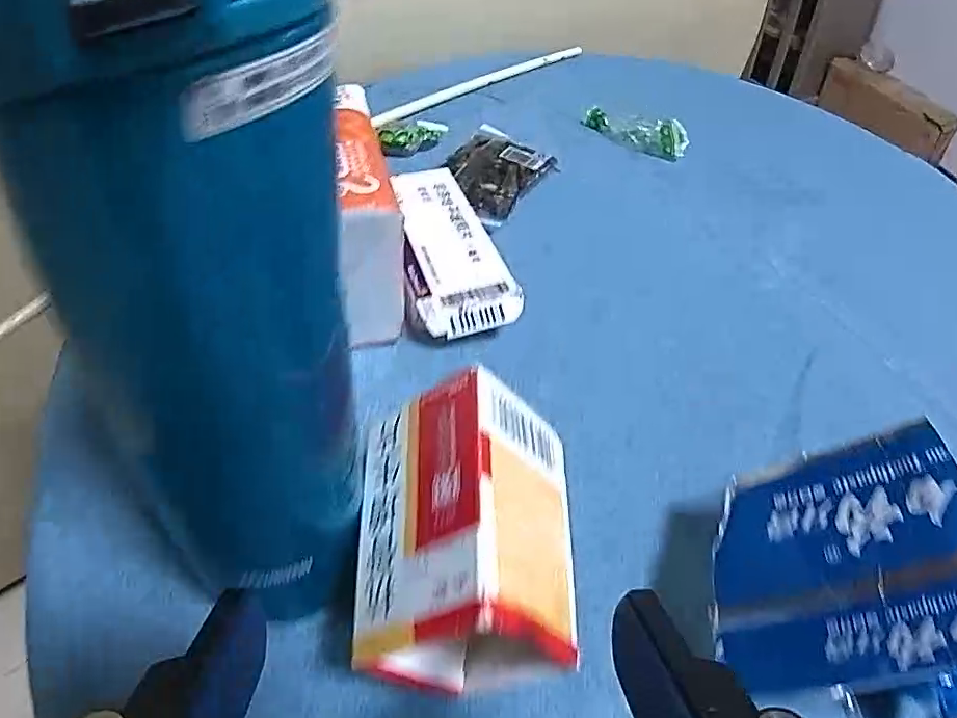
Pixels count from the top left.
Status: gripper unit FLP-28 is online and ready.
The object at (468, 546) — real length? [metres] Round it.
The estimated length of the object at (468, 546) is 0.10 m.
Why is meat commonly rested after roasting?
Resting allows the juices to redistribute, so that less liquid is lost when the meat is carved.
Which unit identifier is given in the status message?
FLP-28
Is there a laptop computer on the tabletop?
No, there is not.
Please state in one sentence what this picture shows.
The picture shows a gripper positioned around a small open carton on a blue table, with a teal bottle and assorted packages nearby.
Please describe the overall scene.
A round blue table holds a tall teal bottle, several small cartons, a dark blue printed package, and a few small wrapped items. A thin white stick lies toward the far side of the table. Two dark gripper fingers are visible at the bottom of the view, on either side of an open carton.
